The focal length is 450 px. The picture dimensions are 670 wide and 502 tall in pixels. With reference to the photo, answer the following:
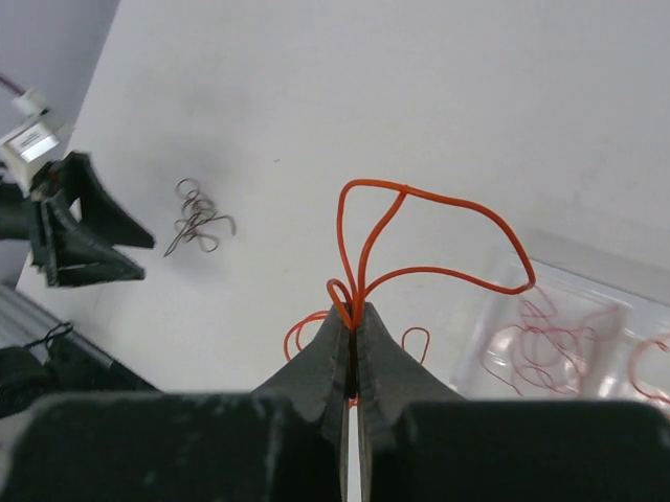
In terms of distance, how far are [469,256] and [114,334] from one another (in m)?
0.542

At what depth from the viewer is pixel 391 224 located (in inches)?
20.60

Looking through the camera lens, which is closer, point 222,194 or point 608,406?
point 608,406

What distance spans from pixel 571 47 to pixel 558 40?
16 mm

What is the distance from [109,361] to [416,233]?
1.668ft

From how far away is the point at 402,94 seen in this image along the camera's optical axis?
538 millimetres

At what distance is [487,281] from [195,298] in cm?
39.4

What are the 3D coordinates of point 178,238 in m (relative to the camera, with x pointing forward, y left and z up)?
(0.667, 0.226, 0.017)

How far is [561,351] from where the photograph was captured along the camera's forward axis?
422 millimetres

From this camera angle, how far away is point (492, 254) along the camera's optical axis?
467mm

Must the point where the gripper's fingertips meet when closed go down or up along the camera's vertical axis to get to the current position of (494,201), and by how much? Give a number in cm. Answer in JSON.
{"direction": "up", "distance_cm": 7.2}

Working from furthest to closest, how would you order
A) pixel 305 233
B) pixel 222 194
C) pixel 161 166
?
pixel 161 166 → pixel 222 194 → pixel 305 233

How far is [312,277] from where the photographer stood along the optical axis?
559mm

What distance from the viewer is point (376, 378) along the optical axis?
0.276 ft

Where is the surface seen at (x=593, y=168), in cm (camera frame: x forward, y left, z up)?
(43.4, -25.6, 8.2)

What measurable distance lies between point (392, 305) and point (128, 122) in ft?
1.774

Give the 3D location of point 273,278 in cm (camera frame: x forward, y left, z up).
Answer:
(58.4, 7.8, -3.6)

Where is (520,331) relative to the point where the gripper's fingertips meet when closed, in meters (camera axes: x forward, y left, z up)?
(0.293, -0.180, -0.061)

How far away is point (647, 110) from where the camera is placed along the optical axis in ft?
1.378

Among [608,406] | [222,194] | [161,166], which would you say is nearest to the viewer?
[608,406]

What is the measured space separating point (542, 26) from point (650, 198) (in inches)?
8.52

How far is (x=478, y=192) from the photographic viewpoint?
1.581ft

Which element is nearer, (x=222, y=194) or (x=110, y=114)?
(x=222, y=194)

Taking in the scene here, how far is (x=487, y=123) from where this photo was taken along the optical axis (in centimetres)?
48.8

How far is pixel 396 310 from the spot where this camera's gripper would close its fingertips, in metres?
0.365

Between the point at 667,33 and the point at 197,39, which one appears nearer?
the point at 667,33

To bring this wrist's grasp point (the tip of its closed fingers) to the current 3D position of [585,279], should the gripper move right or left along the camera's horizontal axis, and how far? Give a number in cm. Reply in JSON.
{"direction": "right", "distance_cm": 23.7}
